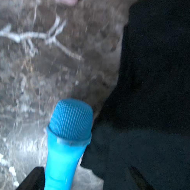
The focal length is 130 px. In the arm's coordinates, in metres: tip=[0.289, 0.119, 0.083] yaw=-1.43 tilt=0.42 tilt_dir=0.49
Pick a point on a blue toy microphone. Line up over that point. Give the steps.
Blue toy microphone: at (69, 129)
Spot straight below the gripper: (88, 148)
Gap right in the picture ≈ -0.017 m
Gap up in the picture ≈ 0.021 m
Picture right, in the arm's axes = (cos(yaw), sin(yaw)) = (cos(-1.43), sin(-1.43)) = (0.140, -0.990)
Picture up, in the arm's axes = (-sin(yaw), cos(yaw)) = (0.990, 0.140)
Move = gap right * picture right + gap up * picture up = -0.017 * (0.140, -0.990) + 0.021 * (0.990, 0.140) = (0.018, 0.020) m
Goal = tip + move = (0.289, 0.119) + (0.018, 0.020) = (0.307, 0.139) m
Distance to move = sqrt(0.018^2 + 0.020^2) = 0.027 m
Lined up before the move (within 0.02 m)? 0.027 >= 0.02, so no
